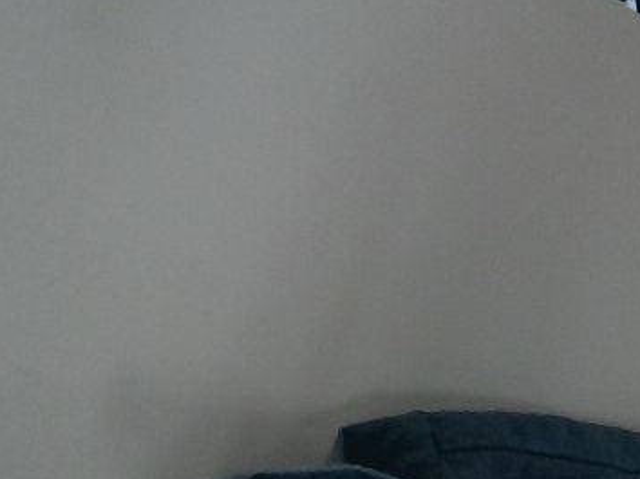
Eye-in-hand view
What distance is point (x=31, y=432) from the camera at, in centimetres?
approximately 21.6 cm

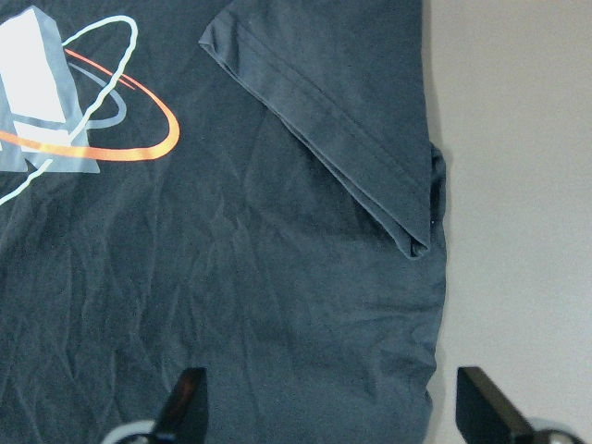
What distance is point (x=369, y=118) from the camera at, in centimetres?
approximately 23.5 cm

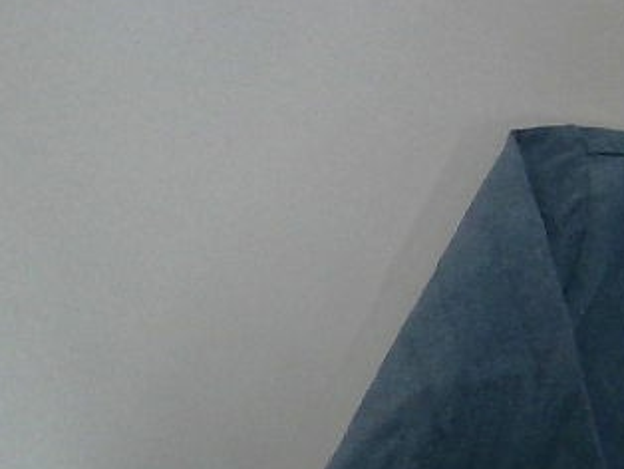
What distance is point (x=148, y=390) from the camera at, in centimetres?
approximately 30.1 cm

